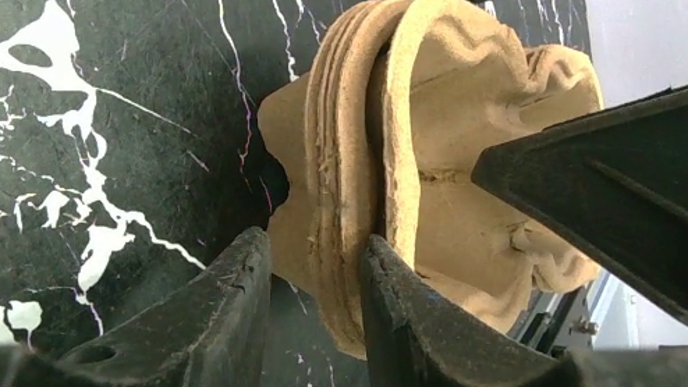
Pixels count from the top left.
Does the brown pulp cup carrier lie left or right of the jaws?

right

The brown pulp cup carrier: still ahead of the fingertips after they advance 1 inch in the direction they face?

yes

